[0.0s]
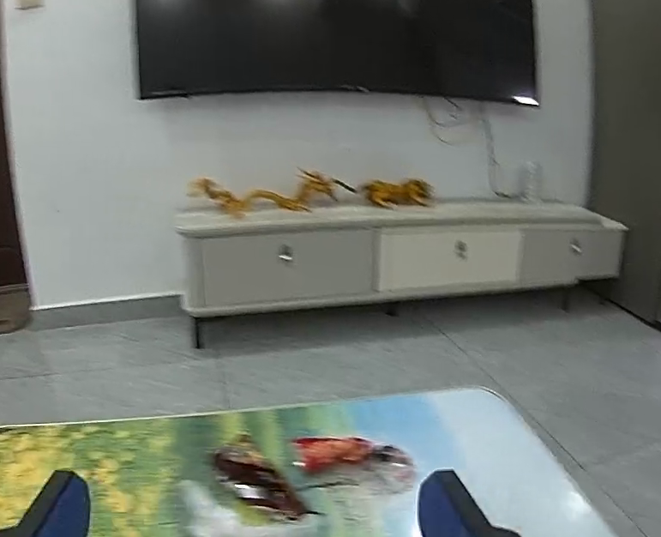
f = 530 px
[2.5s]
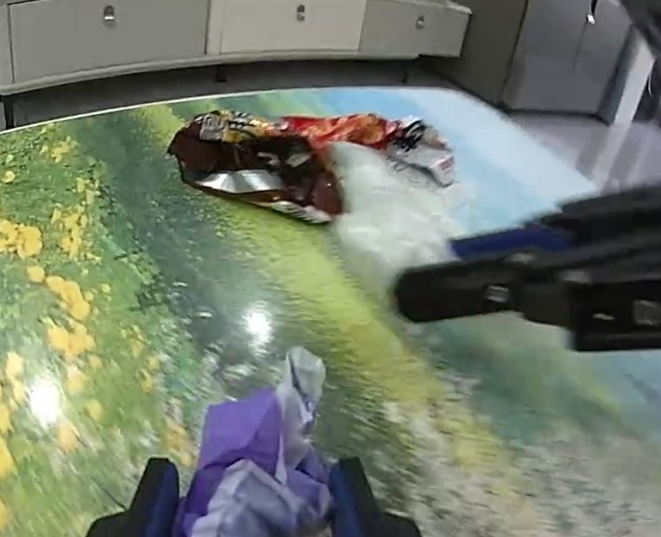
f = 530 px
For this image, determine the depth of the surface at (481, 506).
0.15 m.
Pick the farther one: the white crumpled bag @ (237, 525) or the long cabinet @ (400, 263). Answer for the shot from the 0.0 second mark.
The long cabinet.
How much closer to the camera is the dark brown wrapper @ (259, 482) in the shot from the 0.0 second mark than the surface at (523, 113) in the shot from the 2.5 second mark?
1.80 m.
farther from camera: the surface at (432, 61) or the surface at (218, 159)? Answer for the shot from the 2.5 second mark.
The surface at (432, 61).
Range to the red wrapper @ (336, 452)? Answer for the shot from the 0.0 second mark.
0.44 m.
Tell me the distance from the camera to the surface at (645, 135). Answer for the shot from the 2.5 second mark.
2.75 m.
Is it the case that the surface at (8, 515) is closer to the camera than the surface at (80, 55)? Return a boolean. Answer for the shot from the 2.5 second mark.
True
